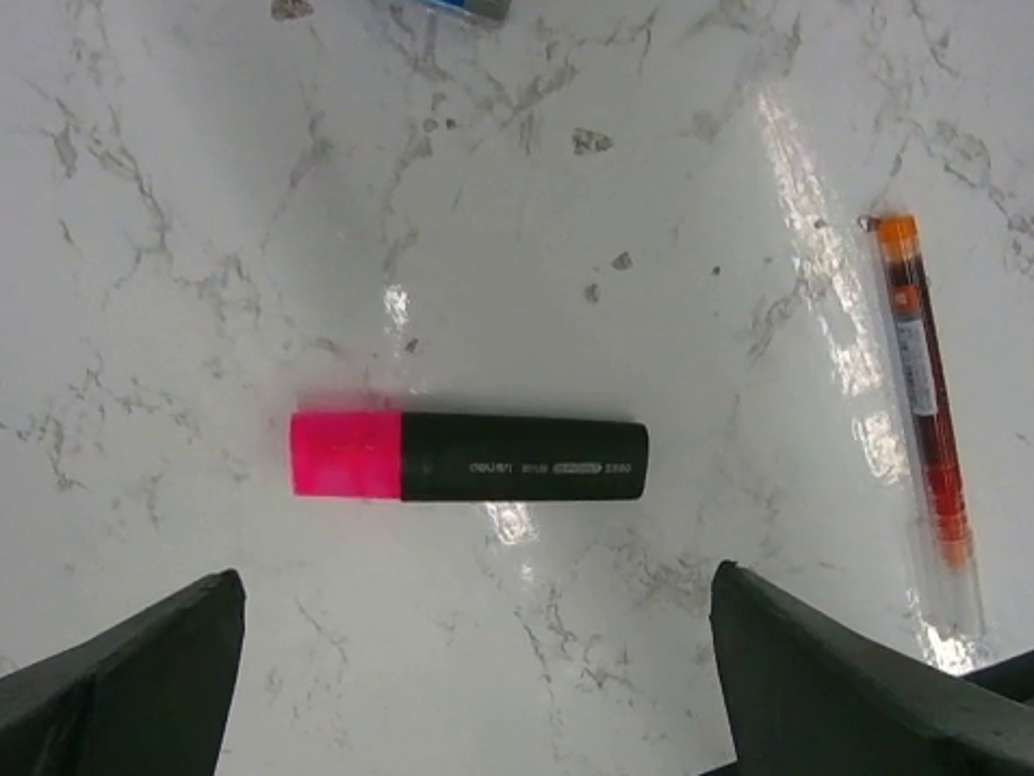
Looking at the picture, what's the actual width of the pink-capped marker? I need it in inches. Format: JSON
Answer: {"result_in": 1.0}
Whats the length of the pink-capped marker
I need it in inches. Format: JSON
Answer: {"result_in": 4.1}
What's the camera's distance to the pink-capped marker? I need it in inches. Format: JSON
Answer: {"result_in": 9.7}
